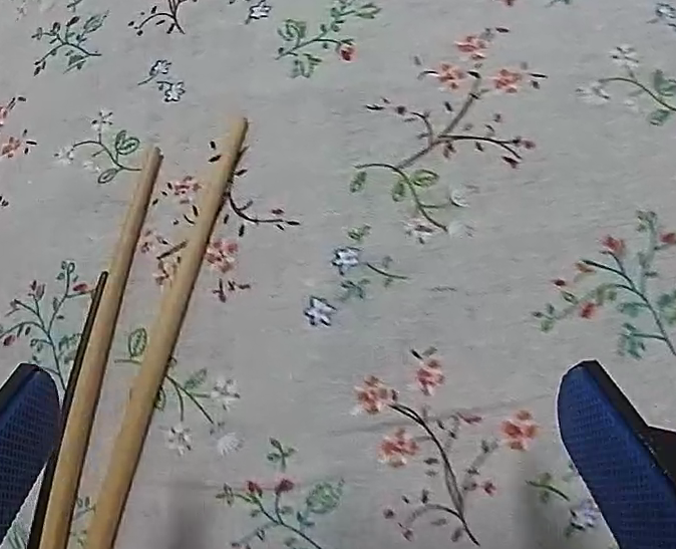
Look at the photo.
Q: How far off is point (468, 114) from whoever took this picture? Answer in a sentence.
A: Relative to the camera, point (468, 114) sits at a depth of 20.1 cm.
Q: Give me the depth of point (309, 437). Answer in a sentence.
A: The distance from the camera to point (309, 437) is 18.3 cm.
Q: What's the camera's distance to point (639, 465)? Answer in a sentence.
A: Judging by eye, point (639, 465) is 8.6 cm from the camera.
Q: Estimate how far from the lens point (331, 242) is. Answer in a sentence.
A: The range from the camera to point (331, 242) is 19.8 cm.
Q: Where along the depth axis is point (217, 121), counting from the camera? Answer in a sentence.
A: Point (217, 121) sits 21.7 cm from the camera.
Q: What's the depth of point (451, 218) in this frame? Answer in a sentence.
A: Measured from the camera, point (451, 218) is 19.3 cm away.
